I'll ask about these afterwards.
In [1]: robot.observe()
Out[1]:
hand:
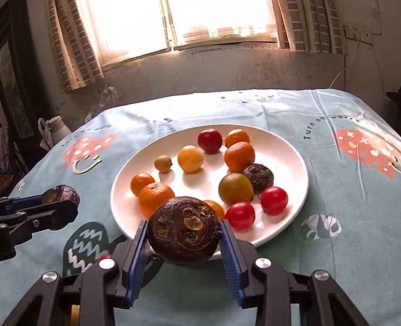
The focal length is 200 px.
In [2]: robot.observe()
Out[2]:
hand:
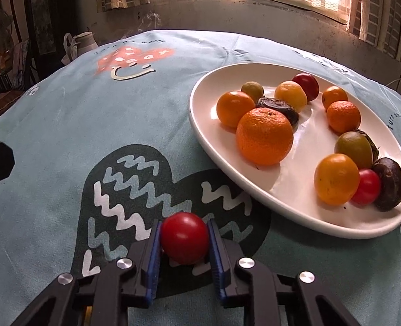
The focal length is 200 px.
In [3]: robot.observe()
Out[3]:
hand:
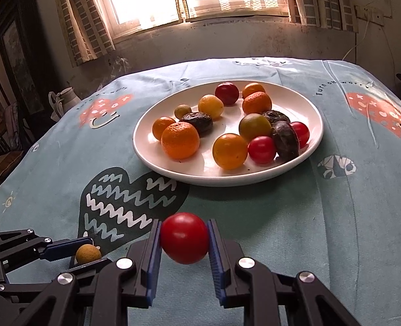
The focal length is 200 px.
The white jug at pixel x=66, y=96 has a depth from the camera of 85.4 centimeters.
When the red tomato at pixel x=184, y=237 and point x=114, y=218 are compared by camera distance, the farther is point x=114, y=218.
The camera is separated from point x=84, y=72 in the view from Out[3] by 120.1 centimeters.
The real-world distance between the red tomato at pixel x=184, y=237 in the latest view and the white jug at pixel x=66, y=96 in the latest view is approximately 109.9 centimeters.
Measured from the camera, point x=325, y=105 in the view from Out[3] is 26.6 centimeters away.
